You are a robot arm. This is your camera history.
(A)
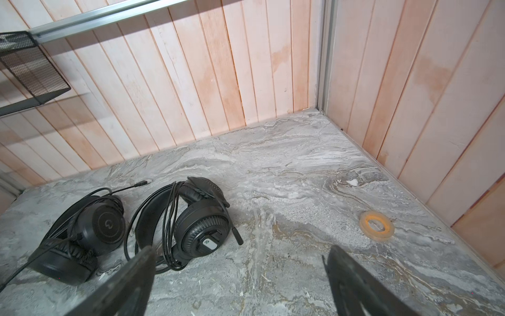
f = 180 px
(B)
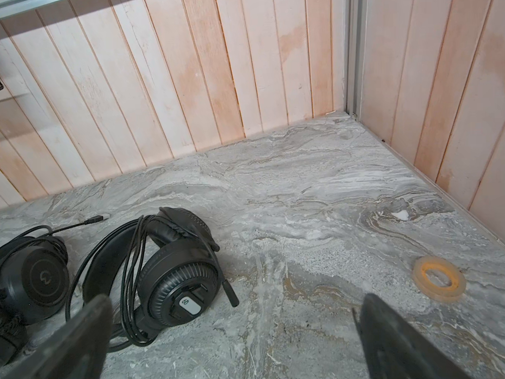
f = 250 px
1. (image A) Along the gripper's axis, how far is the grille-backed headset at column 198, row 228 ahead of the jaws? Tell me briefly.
141 millimetres.
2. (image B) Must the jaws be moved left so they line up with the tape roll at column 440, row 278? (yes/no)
no
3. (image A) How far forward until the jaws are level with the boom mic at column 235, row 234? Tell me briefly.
Close to 168 millimetres.
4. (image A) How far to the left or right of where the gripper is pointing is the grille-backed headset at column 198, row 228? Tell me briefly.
64 millimetres left, more or less.
